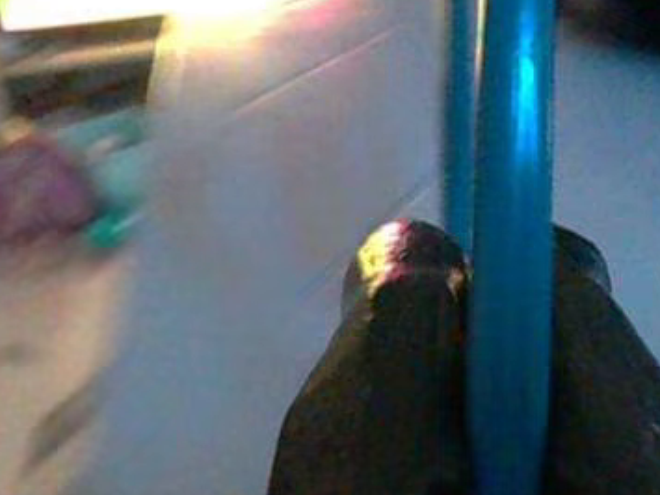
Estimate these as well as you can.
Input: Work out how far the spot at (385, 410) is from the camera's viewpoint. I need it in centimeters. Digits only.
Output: 6.1
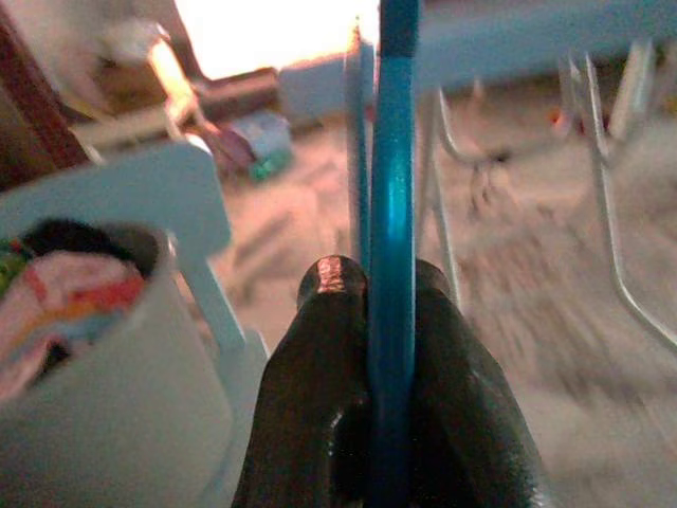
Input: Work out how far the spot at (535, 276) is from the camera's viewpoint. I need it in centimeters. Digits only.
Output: 112.8
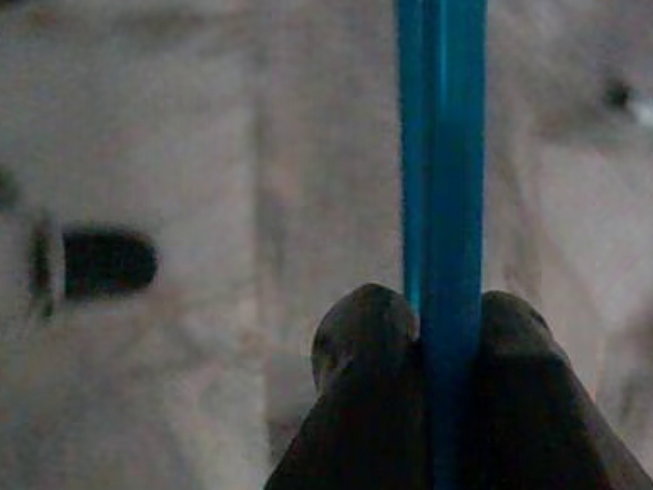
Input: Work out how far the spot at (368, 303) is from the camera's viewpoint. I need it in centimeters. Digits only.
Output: 9.2
